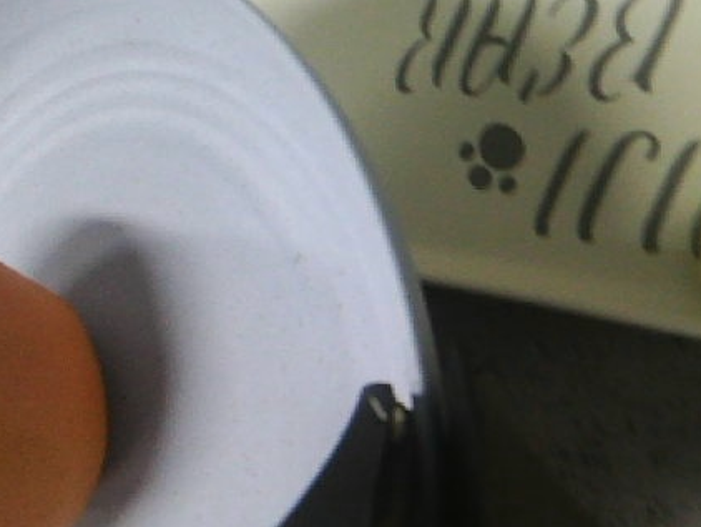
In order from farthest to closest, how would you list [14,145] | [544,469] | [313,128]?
[14,145], [313,128], [544,469]

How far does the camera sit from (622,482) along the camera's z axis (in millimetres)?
205

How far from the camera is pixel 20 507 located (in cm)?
15.3

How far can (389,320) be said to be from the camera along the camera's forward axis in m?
0.12

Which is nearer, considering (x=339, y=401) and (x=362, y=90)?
(x=339, y=401)

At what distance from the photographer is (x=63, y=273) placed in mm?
184

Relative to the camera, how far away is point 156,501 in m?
0.16

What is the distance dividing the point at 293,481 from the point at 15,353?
0.188 ft

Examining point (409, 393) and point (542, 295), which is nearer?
point (409, 393)

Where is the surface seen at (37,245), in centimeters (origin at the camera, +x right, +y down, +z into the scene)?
(-6.9, -0.4, 18.9)

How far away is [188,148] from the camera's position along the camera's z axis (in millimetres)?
163

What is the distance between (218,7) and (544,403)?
135 mm

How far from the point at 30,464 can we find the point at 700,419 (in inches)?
5.80

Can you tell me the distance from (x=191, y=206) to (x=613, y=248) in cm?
10.9

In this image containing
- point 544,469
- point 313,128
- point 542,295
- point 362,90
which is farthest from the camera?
point 362,90

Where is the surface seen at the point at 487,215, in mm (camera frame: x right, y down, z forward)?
(39, -14, 228)

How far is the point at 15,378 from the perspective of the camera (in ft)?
0.51

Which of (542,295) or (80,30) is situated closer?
(80,30)

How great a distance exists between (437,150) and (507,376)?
0.225ft

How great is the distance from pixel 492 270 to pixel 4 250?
0.12 metres

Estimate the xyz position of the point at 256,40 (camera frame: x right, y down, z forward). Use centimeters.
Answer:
(-1.6, -3.7, 13.6)

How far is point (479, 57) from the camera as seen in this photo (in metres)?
0.24

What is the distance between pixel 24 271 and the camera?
192 millimetres
